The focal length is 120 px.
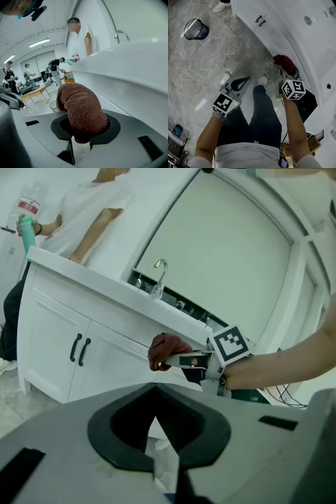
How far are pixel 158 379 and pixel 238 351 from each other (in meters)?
0.310

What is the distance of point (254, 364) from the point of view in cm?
21.4

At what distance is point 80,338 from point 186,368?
35.3cm

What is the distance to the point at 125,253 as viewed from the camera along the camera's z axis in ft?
2.160

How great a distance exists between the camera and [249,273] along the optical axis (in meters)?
1.004

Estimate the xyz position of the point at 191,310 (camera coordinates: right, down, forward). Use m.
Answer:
(0.246, -0.265, 1.210)

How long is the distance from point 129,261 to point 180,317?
65.9cm

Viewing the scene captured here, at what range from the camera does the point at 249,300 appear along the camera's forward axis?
3.552 ft

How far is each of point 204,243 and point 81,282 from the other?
107.4cm

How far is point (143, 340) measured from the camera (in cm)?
37.6

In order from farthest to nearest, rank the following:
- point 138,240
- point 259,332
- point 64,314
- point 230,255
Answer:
1. point 259,332
2. point 230,255
3. point 138,240
4. point 64,314

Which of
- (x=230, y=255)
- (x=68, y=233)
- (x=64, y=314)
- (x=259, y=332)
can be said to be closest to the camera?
(x=64, y=314)

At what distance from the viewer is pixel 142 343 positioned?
14.88 inches

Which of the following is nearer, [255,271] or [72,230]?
[72,230]

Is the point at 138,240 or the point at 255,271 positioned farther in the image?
the point at 255,271

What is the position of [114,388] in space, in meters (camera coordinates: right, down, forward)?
(-0.206, 0.210, 0.417)

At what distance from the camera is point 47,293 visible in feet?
0.878

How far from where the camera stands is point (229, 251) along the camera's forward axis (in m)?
0.915

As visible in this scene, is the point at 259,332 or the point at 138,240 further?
the point at 259,332

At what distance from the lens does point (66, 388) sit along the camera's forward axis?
15.31 inches

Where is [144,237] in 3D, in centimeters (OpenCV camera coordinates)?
(-15.1, -72.5, 68.6)

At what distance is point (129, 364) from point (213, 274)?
1.007 metres

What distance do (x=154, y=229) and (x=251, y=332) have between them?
1.392 m
